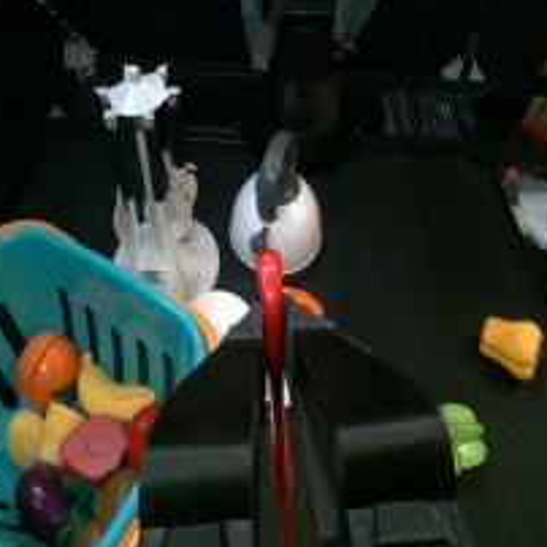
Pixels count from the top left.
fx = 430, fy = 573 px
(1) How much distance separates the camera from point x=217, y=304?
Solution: The camera is separated from point x=217, y=304 by 52.2 cm.
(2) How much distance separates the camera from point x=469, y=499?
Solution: The camera is separated from point x=469, y=499 by 42.2 cm.
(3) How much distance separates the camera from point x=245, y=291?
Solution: The camera is separated from point x=245, y=291 by 54.8 cm.
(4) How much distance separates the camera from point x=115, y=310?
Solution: The camera is separated from point x=115, y=310 by 40.1 cm.
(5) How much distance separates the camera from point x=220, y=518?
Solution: The camera is separated from point x=220, y=518 by 7.1 cm.
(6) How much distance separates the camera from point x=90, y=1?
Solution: The camera is separated from point x=90, y=1 by 78.4 cm.
